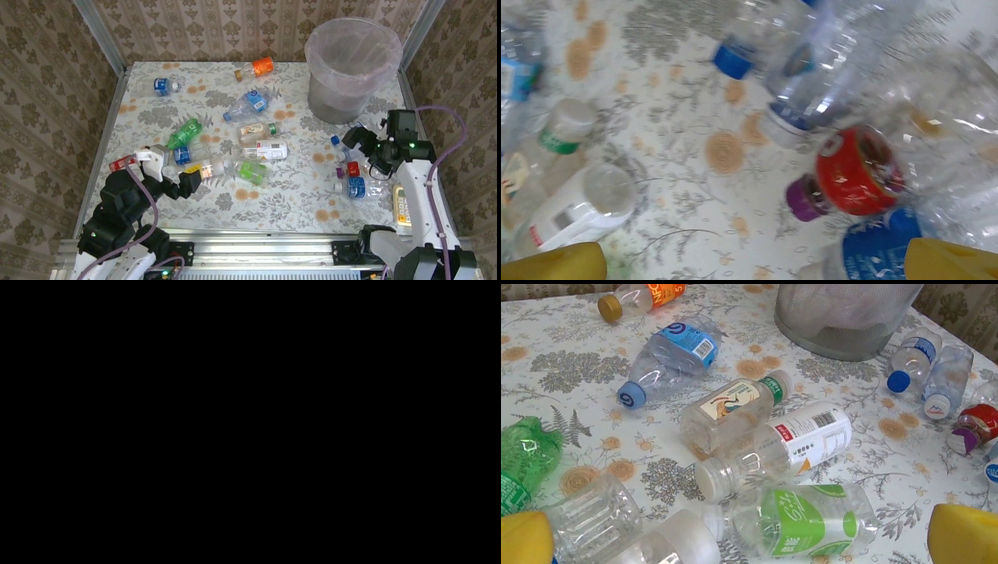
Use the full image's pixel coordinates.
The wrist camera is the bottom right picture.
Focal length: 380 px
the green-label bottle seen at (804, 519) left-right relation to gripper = right
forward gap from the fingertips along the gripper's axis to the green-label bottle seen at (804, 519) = 177mm
